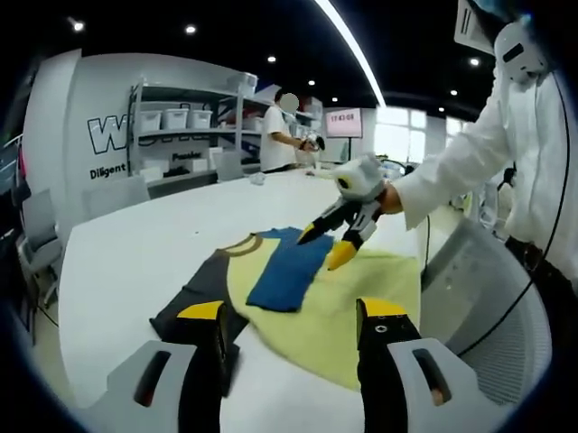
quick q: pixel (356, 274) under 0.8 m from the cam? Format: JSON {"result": true}
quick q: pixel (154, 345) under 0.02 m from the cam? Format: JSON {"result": false}
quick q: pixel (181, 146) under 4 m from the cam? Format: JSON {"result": true}
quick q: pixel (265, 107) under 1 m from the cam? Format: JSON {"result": false}
